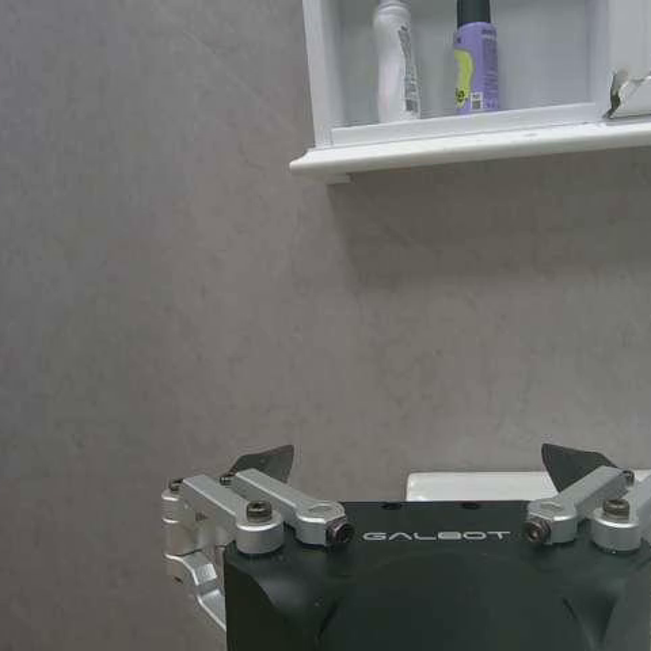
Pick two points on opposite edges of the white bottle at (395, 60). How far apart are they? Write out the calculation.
Physical size ≈ 3.6 cm
Endpoints: (377, 62), (414, 60)
Apparent size = √((414 − 377)² + (62 − 60)²) = 37 px
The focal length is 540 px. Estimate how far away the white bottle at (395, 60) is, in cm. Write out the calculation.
Depth = focal length × physical size ÷ apparent size = 540 × 3.6 ÷ 37 = 52.5 cm
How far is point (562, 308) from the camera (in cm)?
59.7
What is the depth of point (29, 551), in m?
0.753
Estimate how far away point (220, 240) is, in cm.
63.0
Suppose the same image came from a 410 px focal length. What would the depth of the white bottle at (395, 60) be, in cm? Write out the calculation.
Depth = focal length × physical size ÷ apparent size = 410 × 3.6 ÷ 37 = 39.9 cm
